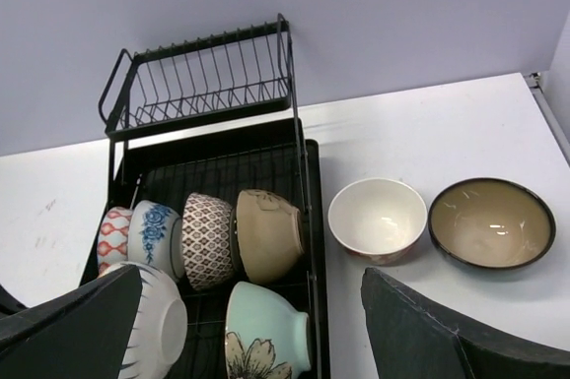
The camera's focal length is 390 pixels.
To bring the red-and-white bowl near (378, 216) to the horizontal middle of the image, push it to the left.
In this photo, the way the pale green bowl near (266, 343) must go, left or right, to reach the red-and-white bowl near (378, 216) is right.
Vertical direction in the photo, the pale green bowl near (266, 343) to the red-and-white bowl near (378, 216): up.
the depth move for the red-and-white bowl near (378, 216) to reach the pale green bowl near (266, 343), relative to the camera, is closer
